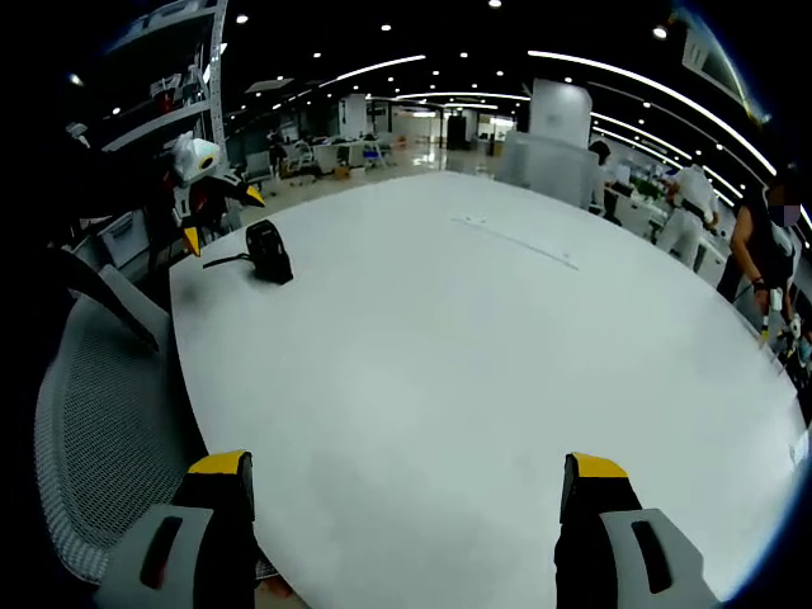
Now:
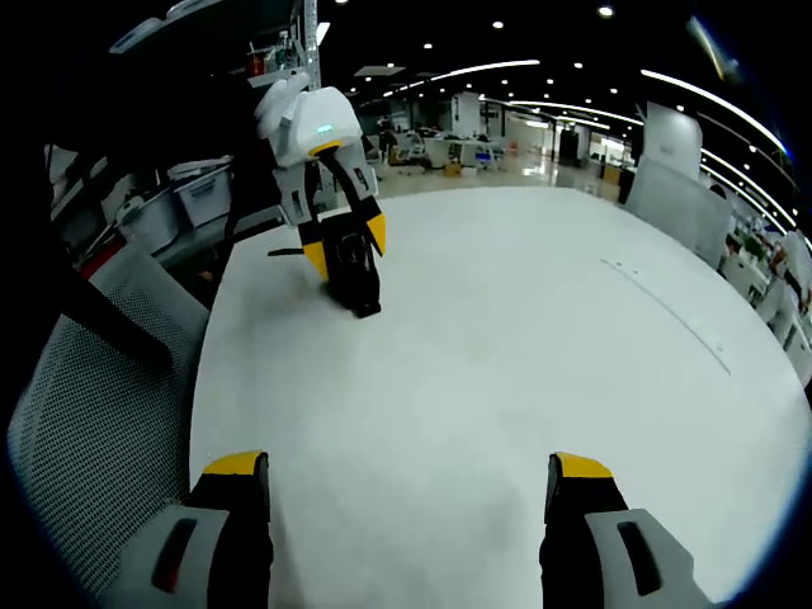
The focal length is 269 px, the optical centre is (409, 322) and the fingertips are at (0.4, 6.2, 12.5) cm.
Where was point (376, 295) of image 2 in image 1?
[289, 269]
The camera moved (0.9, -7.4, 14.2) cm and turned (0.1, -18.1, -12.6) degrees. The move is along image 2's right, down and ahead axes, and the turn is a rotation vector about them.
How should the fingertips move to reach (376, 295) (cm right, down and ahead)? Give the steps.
Match in image 1: (289, 269)
Lens distortion: too large to triangulate
Depth: about 27.0 cm
Right of the camera = (x - centre x) * depth / focal length = (376 - 409) * 27.0 / 269 = -3.3 cm
Down from the camera = (y - centre y) * depth / focal length = (295 - 322) * 27.0 / 269 = -2.7 cm
From the fingertips = (right, down, depth) - fingertips = (-3.3, -2.7, 27.0) - (0.4, 6.2, 12.5) = (-3.7, -8.9, 14.5) cm
Between the fingers? no
